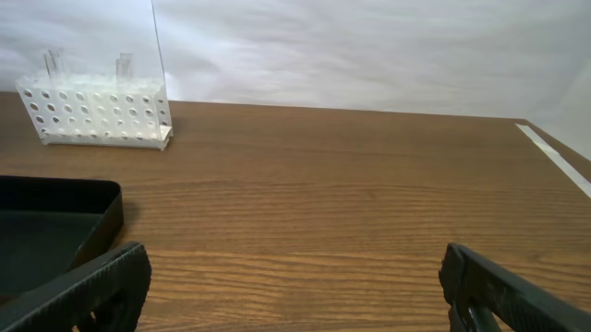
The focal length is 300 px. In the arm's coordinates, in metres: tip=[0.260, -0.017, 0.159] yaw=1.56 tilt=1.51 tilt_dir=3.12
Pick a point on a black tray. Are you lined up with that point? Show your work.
Black tray: at (60, 212)
Spot straight below the gripper: below the picture
Offset right in the picture ~ -0.254 m
Offset up in the picture ~ 0.187 m
Picture right, in the arm's axes = (cos(yaw), sin(yaw)) = (cos(1.56), sin(1.56)) = (0.011, 1.000)
Picture up, in the arm's axes = (-sin(yaw), cos(yaw)) = (-1.000, 0.011)
Move = offset right * picture right + offset up * picture up = -0.254 * (0.011, 1.000) + 0.187 * (-1.000, 0.011) = (-0.190, -0.252) m
Goal = tip + move = (0.260, -0.017) + (-0.190, -0.252) = (0.070, -0.269) m
Distance to move = sqrt((-0.190)**2 + (-0.252)**2) = 0.316 m
Lined up (within 0.02 m)? 0.316 >= 0.02, so no
